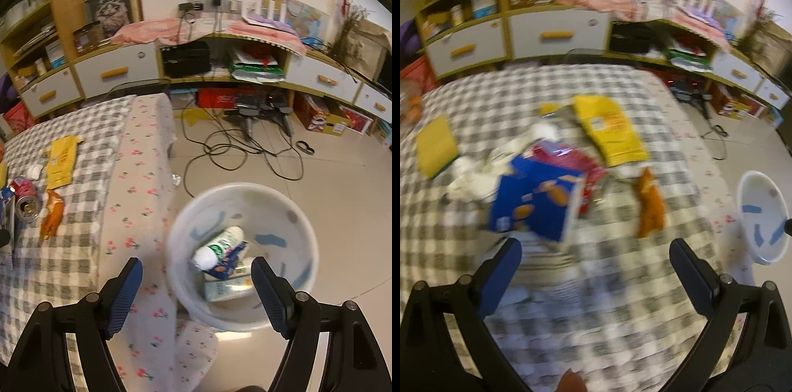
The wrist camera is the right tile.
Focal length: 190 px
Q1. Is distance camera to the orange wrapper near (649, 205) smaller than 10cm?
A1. no

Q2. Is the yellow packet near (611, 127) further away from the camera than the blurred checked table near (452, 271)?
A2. yes

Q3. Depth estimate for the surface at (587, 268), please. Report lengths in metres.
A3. around 0.164m

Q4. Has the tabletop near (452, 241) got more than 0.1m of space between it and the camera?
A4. yes

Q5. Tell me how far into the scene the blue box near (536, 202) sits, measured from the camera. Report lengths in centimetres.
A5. around 14.0cm

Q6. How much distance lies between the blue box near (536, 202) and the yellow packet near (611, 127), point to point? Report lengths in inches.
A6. around 5.4in

